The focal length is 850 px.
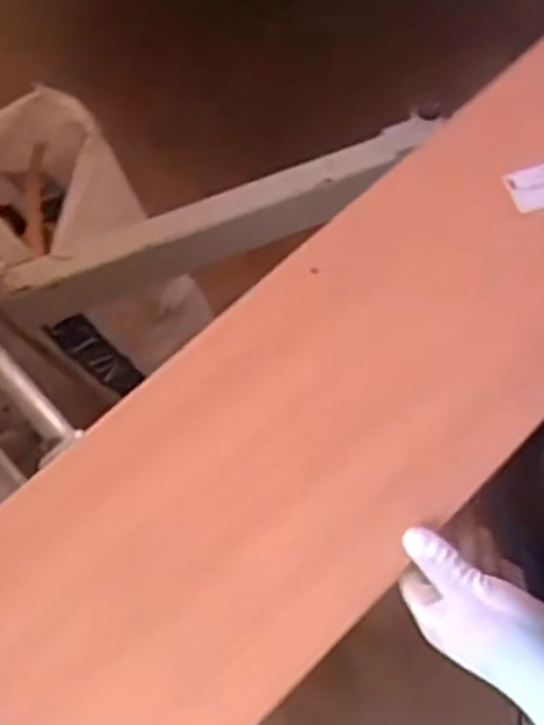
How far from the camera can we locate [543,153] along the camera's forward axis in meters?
0.705

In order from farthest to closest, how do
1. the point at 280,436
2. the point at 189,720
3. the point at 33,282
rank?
the point at 33,282 → the point at 280,436 → the point at 189,720

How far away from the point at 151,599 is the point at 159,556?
0.029 metres

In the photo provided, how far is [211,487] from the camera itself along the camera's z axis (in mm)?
606

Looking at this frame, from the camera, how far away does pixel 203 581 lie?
1.940ft

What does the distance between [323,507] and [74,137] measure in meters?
0.768

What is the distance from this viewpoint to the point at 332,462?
0.619 metres

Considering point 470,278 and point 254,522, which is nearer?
point 254,522

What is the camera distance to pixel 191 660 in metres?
0.578

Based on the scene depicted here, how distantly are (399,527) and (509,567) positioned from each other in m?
0.148

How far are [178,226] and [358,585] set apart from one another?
0.530m

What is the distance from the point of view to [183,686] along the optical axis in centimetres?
57.3

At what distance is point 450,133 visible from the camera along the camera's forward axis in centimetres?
72.4

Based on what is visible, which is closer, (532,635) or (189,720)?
(532,635)

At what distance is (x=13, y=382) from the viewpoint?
75.7cm

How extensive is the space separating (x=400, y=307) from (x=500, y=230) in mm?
112

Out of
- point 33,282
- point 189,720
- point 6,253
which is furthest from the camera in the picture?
point 6,253

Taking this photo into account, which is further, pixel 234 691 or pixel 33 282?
pixel 33 282

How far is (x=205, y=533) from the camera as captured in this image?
1.961 feet

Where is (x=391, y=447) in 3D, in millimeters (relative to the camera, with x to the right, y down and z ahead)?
(89, 62, 621)

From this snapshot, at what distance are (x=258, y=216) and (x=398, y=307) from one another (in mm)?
374

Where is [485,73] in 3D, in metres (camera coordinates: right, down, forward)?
(0.590, -0.797, 2.290)

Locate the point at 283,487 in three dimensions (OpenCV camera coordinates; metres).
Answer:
(0.009, 0.090, 0.611)
